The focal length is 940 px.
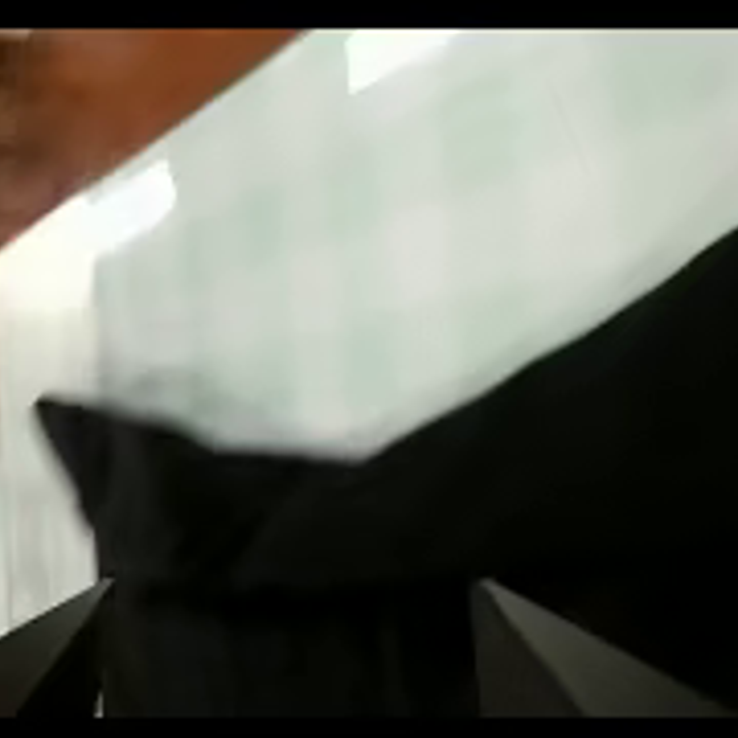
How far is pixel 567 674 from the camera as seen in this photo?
149mm

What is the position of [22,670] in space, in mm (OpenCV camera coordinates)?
(-55, 48, 142)

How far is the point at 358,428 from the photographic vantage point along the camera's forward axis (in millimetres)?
404

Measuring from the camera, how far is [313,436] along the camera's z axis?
16.82 inches

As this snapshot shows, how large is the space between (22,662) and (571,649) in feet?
0.296

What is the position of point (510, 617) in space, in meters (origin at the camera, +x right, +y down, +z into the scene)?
(0.026, 0.046, 0.174)

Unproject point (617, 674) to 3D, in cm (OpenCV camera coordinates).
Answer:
(3.8, 4.8, 14.8)

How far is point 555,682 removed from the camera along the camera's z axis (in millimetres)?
152

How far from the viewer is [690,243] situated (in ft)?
0.932

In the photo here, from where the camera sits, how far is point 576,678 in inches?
5.79

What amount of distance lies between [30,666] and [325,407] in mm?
281

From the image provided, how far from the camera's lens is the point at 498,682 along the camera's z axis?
179 mm

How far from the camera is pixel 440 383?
0.365m

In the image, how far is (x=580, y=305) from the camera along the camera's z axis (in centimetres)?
31.5
